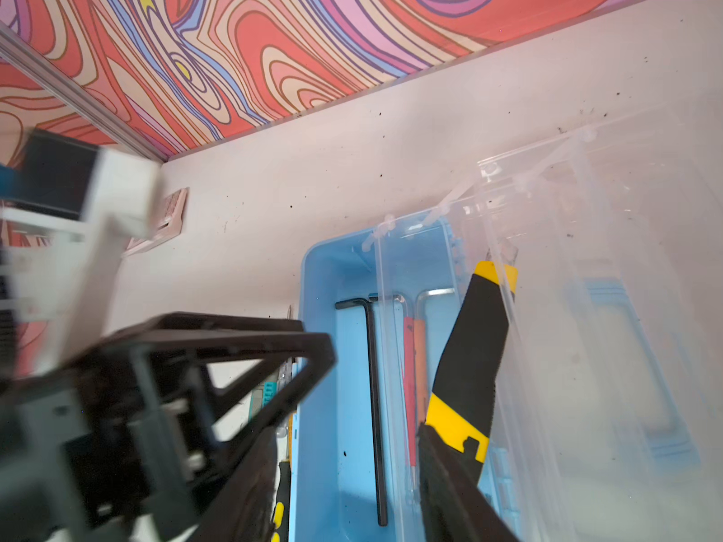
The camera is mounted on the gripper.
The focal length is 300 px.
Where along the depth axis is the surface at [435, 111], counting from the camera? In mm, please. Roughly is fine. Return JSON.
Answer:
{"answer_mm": 432}
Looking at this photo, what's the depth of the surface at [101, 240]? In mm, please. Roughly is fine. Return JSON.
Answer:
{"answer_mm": 114}
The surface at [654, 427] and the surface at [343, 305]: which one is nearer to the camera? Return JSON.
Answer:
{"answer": "surface at [654, 427]"}
